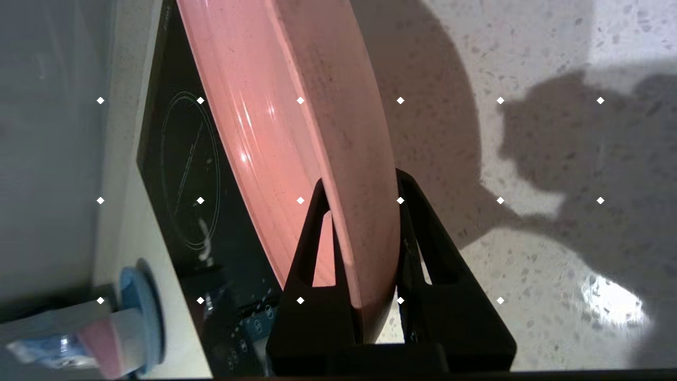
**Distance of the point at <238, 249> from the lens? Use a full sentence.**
The point at <238, 249> has a depth from the camera of 36.8 centimetres.

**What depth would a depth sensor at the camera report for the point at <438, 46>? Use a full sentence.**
Seen from the camera, the point at <438, 46> lies at a depth of 18.8 centimetres.

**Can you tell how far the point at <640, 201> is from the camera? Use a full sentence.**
Seen from the camera, the point at <640, 201> lies at a depth of 13.2 centimetres.

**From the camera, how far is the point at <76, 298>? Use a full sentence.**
The camera sees the point at <76, 298> at a depth of 98.4 centimetres.

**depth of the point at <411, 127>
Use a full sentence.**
In camera coordinates, the point at <411, 127> has a depth of 20.9 centimetres.

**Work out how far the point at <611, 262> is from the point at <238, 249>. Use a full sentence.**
distance from the point at <611, 262> to the point at <238, 249> is roughly 31.8 centimetres

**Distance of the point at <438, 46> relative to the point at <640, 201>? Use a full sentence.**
Measured in 3D, the distance from the point at <640, 201> to the point at <438, 46> is 11.9 centimetres.

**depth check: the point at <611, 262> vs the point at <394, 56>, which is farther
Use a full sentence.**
Between the point at <611, 262> and the point at <394, 56>, the object deeper in the scene is the point at <394, 56>.

